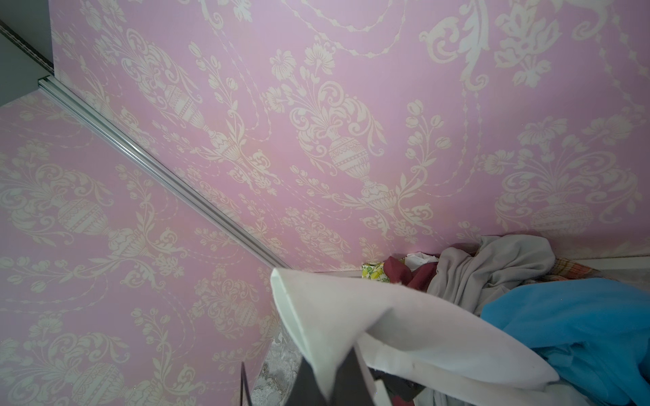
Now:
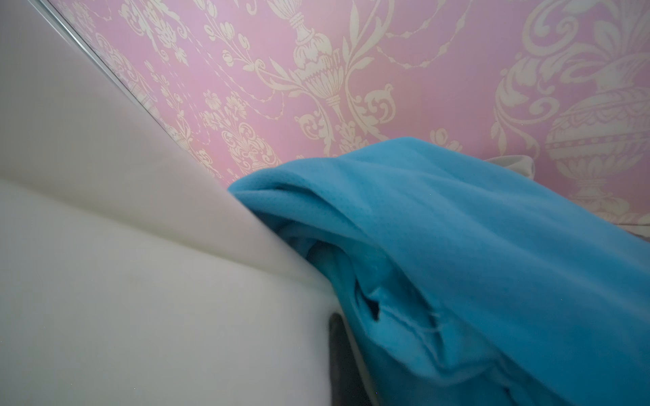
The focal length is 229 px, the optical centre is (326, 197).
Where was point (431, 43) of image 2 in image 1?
[451, 188]
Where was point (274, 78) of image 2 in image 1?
[345, 201]
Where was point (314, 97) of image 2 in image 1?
[375, 209]
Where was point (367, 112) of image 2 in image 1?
[413, 215]
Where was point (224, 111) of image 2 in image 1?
[301, 216]
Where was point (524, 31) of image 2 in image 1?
[502, 184]
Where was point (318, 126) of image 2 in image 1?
[377, 222]
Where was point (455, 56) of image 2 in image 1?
[467, 192]
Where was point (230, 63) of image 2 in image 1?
[311, 194]
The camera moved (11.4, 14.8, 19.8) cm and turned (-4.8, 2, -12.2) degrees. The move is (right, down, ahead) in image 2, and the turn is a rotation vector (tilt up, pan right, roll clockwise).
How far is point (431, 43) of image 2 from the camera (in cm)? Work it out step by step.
In image 1: (451, 188)
Lens distortion: small, but non-square pixels can throw off triangulation
Depth by eye: about 24.1 cm
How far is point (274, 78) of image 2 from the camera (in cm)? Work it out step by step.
In image 1: (345, 201)
Lens distortion: small, but non-square pixels can throw off triangulation
Depth by eye: about 36.6 cm
